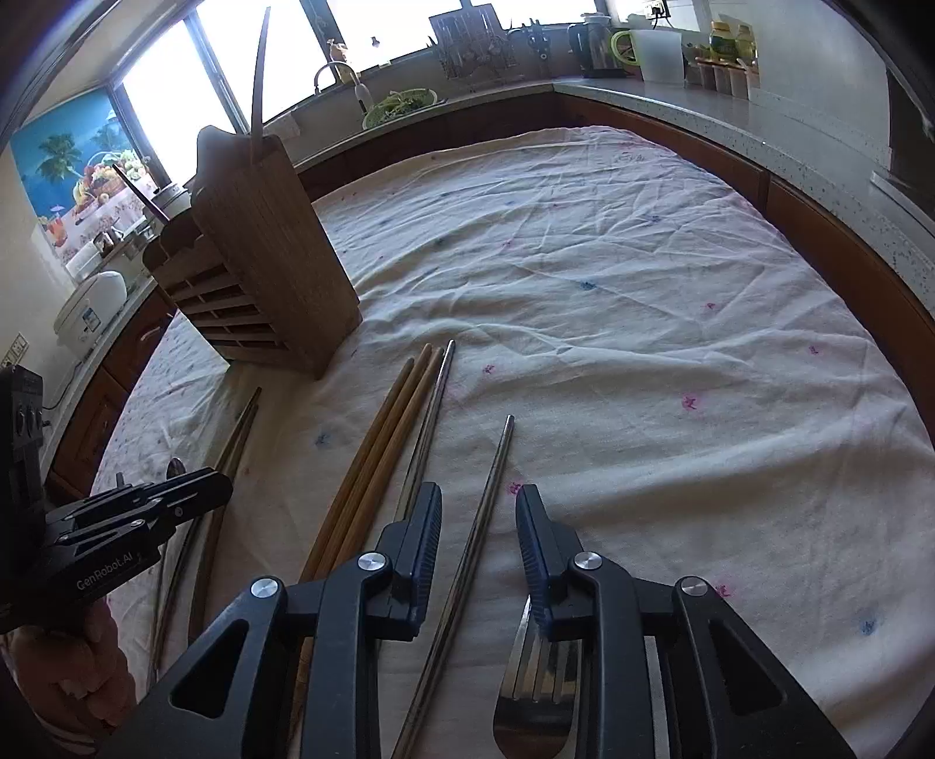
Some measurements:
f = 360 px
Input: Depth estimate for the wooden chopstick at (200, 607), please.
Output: 5.2 inches.
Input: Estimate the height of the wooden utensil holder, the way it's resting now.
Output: 5.0 inches.
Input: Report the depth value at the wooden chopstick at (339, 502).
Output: 5.9 inches.
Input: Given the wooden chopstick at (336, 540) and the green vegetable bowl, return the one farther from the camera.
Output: The green vegetable bowl.
